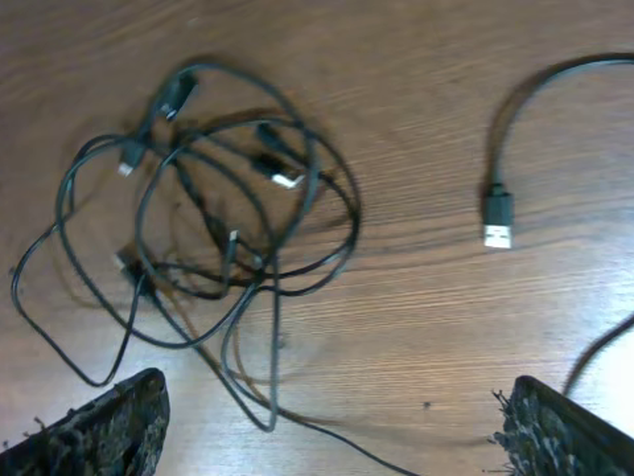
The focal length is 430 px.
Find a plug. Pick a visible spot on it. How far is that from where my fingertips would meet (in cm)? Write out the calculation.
Where the fingertips would meet: pixel (341, 394), depth ≈ 9.5 cm
Plug: pixel (499, 198), depth ≈ 22.7 cm
Forward = object depth - fingertip depth = 22.7 - 9.5 = 13.2 cm
Right of the fingertips ≈ 8.4 cm
Down from the fingertips ≈ -5.5 cm
Straight-line distance = √(forward² + right² + down²) = √(13.2² + 8.4² + (-5.5)²) = 16.6 cm
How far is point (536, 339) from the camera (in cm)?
25.4
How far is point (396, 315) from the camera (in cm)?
27.4
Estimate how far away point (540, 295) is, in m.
0.245
